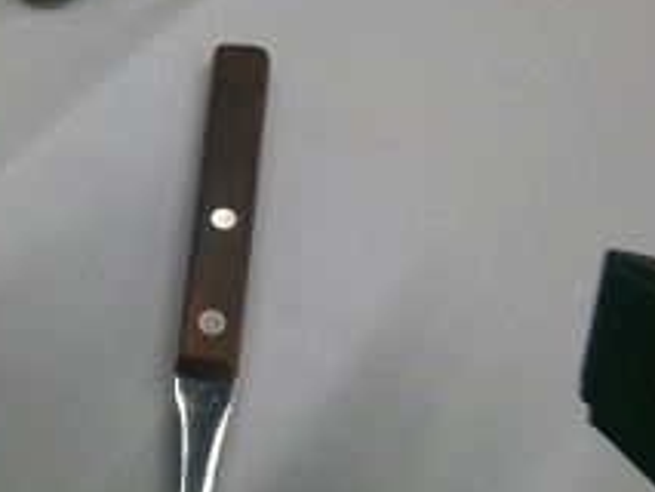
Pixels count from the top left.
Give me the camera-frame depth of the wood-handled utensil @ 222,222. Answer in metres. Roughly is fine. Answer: approximately 0.16 m
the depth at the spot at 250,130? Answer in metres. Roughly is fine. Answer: approximately 0.17 m
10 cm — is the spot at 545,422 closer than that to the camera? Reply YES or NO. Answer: NO
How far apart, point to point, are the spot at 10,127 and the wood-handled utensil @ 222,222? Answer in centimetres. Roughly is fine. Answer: approximately 7 cm
